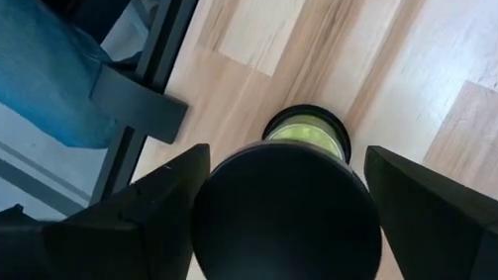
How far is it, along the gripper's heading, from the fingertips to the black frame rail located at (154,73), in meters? about 0.083 m
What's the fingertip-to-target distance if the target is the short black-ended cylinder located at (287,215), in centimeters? about 3.7 cm
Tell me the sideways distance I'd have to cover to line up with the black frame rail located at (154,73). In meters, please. 0.071 m to the left
